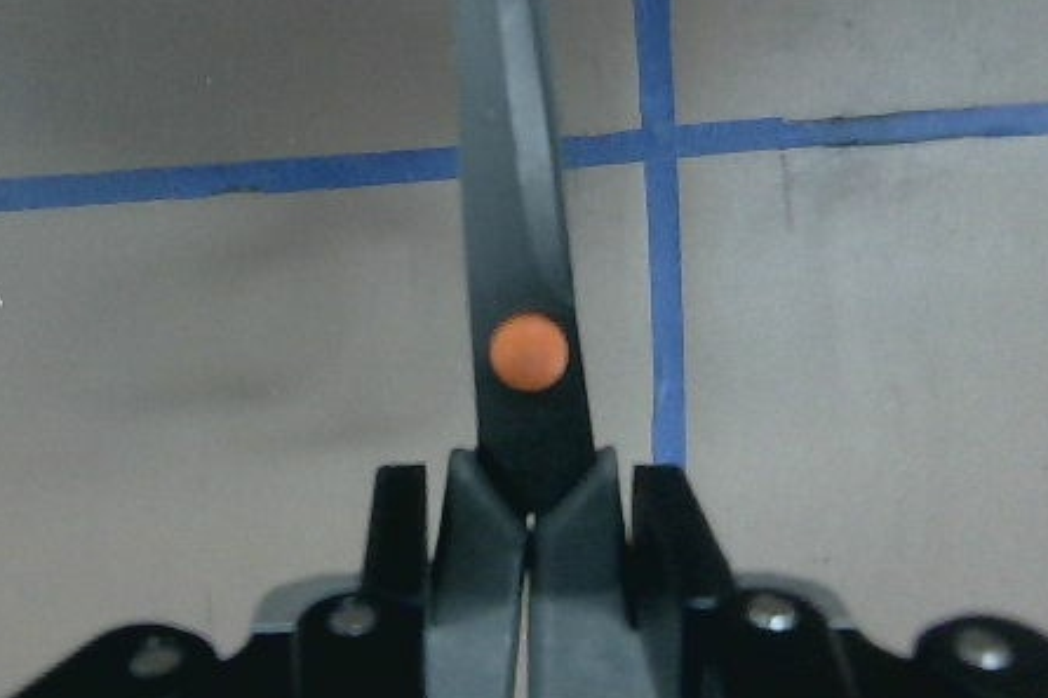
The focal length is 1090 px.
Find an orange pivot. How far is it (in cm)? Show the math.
Position in the image: (529, 353)
Endpoints: (489, 353), (569, 353)
Size in pixels = 569 - 489 = 80 px
Physical size ~ 1.0 cm
Depth = focal length * physical size / size in pixels = 1090 * 1.0 / 80 = 13.6 cm
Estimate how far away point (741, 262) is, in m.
0.326
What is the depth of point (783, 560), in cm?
34.5
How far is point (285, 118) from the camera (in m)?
0.308
